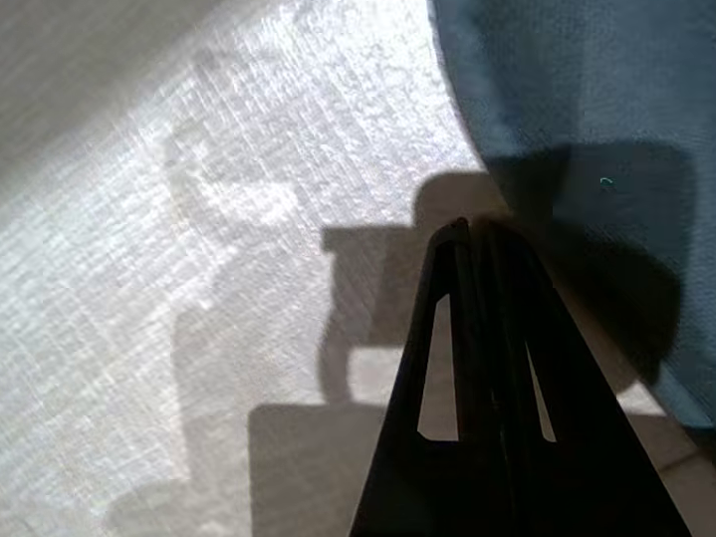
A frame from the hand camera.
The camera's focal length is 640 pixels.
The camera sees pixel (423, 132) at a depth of 11.1 centimeters.
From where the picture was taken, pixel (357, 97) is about 11.2 centimeters away.
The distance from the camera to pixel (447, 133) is 11.0 centimeters.
